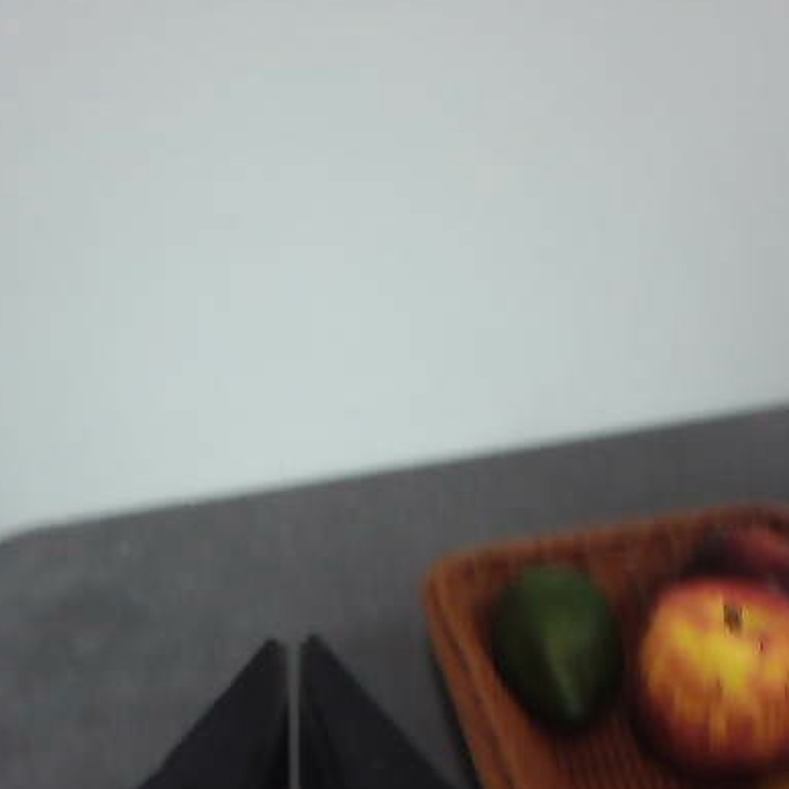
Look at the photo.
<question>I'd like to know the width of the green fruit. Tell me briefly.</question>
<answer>Around 0.055 m, I'd say.</answer>
